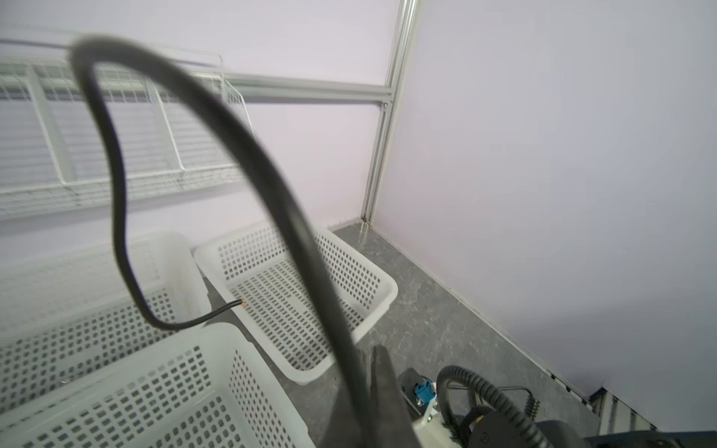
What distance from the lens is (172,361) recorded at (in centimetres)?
34.5

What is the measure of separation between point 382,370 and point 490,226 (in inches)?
24.60

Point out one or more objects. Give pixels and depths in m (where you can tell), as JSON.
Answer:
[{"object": "white baskets", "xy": [389, 288], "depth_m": 0.510}, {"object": "black cable", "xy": [116, 202]}]

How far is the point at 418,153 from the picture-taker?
0.723m

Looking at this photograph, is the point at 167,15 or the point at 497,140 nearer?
the point at 167,15

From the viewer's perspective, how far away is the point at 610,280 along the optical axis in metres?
0.482

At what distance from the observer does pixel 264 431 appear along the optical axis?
1.098 feet

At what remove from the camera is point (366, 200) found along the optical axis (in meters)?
0.893

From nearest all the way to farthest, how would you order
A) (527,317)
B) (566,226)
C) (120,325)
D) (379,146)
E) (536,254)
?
(120,325)
(566,226)
(536,254)
(527,317)
(379,146)

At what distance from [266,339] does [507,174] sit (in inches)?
22.55

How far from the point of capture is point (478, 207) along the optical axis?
632mm

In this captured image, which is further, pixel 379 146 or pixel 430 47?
pixel 379 146

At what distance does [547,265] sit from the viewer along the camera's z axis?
552 millimetres

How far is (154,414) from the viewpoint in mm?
341

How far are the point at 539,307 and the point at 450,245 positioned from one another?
24.0cm

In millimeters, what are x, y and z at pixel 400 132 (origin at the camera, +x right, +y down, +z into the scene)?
(112, -245, 749)

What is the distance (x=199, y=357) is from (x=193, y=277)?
0.426 feet

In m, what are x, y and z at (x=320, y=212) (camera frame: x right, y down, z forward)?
(-0.132, -0.022, 0.790)
